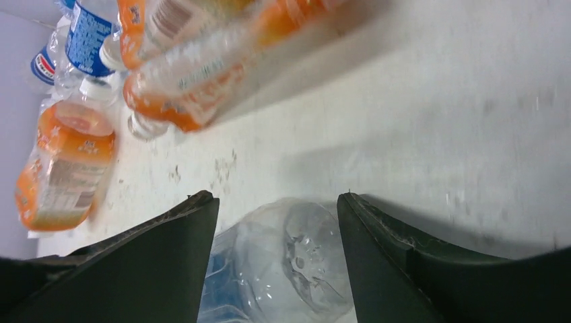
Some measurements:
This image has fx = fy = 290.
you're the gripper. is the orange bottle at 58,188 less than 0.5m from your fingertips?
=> Yes.
